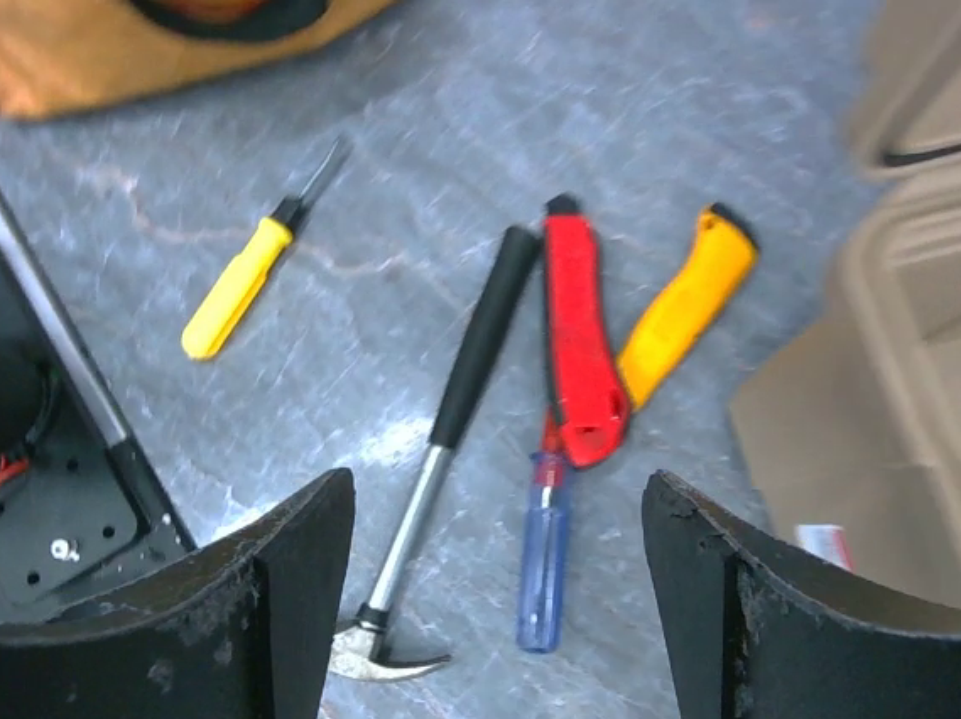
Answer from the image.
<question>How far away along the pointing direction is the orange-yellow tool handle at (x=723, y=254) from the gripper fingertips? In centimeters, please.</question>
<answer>roughly 20.2 centimetres</answer>
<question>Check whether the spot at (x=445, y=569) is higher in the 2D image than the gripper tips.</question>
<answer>no</answer>
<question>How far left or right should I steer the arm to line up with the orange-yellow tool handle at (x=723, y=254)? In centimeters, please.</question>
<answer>12.0 centimetres to the right</answer>
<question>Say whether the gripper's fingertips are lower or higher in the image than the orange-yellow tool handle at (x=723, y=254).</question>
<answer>lower</answer>
